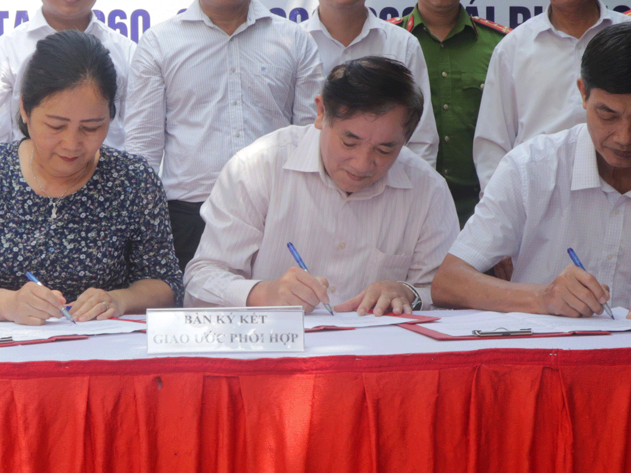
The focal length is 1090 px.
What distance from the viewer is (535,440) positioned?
75.5 inches

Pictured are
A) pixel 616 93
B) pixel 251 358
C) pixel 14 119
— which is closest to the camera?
pixel 251 358

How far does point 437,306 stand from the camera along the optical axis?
2.70m

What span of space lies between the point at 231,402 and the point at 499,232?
3.18ft

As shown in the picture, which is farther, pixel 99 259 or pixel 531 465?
pixel 99 259

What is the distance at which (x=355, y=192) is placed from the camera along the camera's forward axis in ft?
8.53

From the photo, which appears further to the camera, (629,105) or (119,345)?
(629,105)

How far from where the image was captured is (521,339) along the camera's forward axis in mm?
2019

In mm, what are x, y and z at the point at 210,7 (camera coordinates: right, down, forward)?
(-324, -711, 3323)

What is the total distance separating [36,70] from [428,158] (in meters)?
1.44

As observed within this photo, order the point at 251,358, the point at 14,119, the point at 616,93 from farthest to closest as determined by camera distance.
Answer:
the point at 14,119
the point at 616,93
the point at 251,358

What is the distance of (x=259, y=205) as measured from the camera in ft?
8.68

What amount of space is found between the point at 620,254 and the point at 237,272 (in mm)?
893

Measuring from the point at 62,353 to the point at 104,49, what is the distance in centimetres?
83

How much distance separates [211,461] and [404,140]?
93cm

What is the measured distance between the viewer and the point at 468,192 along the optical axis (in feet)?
12.2

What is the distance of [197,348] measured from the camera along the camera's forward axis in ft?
6.15

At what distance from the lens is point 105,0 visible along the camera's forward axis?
3814 mm

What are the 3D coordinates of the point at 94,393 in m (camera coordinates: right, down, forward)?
(-0.37, 0.26, 1.80)

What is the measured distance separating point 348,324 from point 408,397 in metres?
0.38

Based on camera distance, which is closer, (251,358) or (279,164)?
(251,358)

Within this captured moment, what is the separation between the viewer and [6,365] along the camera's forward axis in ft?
5.84

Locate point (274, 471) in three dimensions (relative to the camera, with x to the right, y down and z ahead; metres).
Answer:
(-0.07, 0.39, 1.84)
